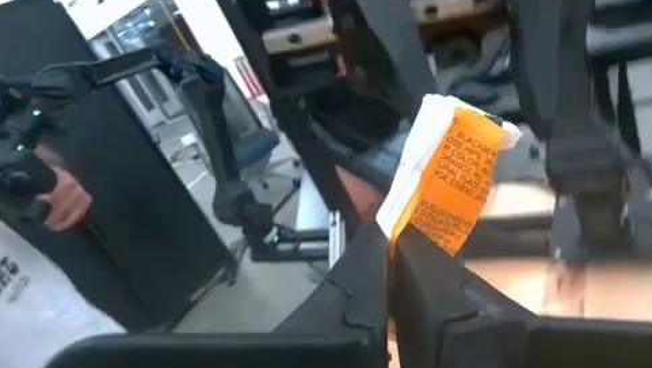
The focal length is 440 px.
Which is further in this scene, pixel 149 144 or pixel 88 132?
pixel 149 144

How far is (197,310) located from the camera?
2.517 metres

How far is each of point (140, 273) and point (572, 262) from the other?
224.2cm

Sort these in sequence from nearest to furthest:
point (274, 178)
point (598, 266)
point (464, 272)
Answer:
point (464, 272), point (598, 266), point (274, 178)

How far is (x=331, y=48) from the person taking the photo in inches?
8.03

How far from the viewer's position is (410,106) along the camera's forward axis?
14.8cm

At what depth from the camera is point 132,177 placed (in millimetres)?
2341

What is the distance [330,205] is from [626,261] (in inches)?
16.21

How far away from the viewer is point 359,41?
0.579 ft

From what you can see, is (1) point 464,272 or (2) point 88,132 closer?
(1) point 464,272

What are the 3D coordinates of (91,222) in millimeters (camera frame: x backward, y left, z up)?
(-2191, 1147, -185)

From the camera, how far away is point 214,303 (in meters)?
2.480

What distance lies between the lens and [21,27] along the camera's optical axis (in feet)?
6.098

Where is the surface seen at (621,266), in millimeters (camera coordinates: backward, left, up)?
(-515, -355, -99)

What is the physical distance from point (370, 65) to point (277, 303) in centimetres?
214.2

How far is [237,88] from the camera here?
11.951 feet

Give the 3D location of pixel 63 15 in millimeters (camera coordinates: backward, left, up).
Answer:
(-1978, 1184, 759)

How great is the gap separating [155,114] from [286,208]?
182.9 cm

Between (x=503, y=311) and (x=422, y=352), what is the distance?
16 millimetres

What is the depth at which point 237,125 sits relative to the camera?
3598 mm

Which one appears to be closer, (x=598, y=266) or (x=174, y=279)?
(x=598, y=266)

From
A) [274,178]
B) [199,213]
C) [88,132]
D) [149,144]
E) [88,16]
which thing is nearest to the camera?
[88,132]

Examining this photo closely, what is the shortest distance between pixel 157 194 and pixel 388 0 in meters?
2.471
